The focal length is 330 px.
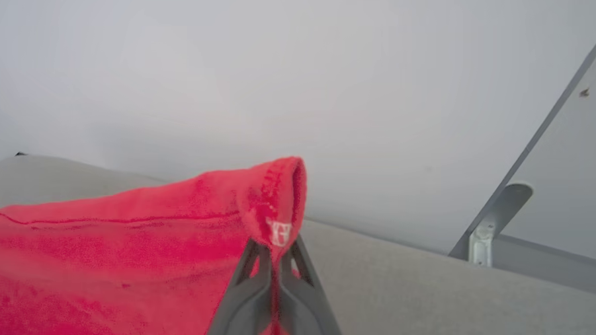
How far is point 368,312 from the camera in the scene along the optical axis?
1.124ft

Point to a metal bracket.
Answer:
(484, 234)

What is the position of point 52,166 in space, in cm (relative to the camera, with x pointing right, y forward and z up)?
(-41.9, 52.0, 0.3)

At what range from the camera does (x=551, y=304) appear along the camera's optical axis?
356mm

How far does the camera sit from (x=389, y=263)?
0.386m

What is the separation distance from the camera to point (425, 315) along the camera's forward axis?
343mm

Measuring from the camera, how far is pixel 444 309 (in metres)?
0.348

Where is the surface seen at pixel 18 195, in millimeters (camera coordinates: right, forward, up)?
(-444, 474, -44)

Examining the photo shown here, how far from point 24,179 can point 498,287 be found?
70.1 cm

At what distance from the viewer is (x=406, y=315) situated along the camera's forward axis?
0.341 metres

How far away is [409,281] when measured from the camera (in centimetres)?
37.0

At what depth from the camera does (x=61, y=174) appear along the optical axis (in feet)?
1.667
